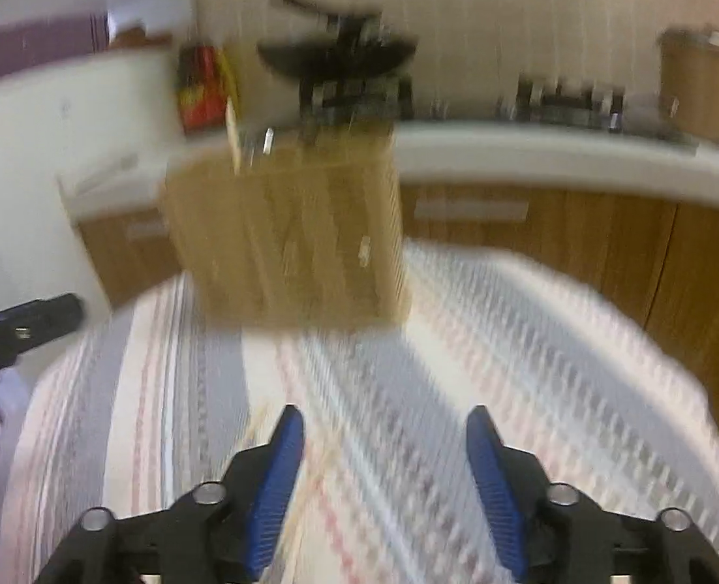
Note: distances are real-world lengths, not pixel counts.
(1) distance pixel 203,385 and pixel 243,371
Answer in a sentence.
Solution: Measured in 3D, the distance from pixel 203,385 to pixel 243,371 is 3 centimeters.
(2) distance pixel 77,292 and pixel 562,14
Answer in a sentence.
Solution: Measured in 3D, the distance from pixel 77,292 to pixel 562,14 is 124 centimeters.
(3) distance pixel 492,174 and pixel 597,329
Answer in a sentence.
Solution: Measured in 3D, the distance from pixel 492,174 to pixel 597,329 is 24 centimeters.
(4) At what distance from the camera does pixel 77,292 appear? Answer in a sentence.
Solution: From the viewpoint of this photo, pixel 77,292 is 63 centimeters away.
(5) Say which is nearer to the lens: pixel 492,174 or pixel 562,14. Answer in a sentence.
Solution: Measured from the camera, the closer of pixel 492,174 and pixel 562,14 is pixel 492,174.
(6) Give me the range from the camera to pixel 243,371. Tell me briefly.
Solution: Pixel 243,371 appears at a camera distance of 30 centimeters.
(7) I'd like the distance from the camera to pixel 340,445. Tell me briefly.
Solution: Measured from the camera, pixel 340,445 is 23 centimeters away.
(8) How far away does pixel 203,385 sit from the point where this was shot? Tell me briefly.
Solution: The range from the camera to pixel 203,385 is 29 centimeters.
